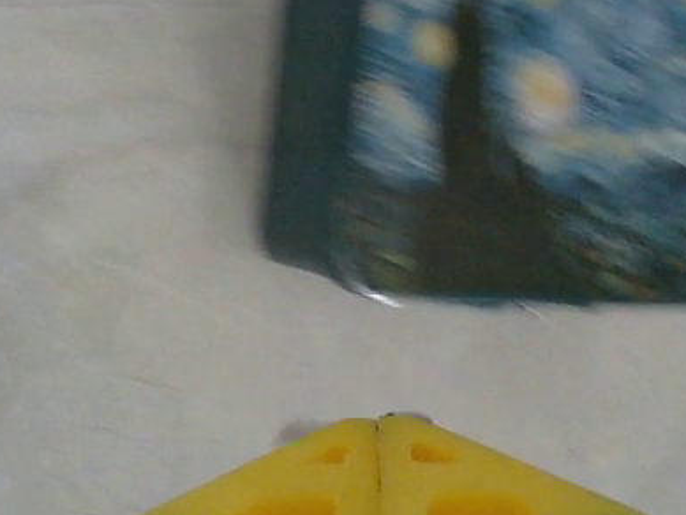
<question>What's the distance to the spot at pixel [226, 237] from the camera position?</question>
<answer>About 0.237 m.</answer>
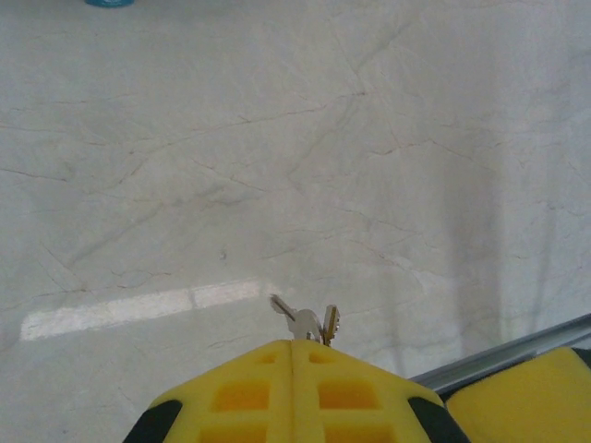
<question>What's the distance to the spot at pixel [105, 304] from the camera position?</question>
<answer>About 0.228 m.</answer>
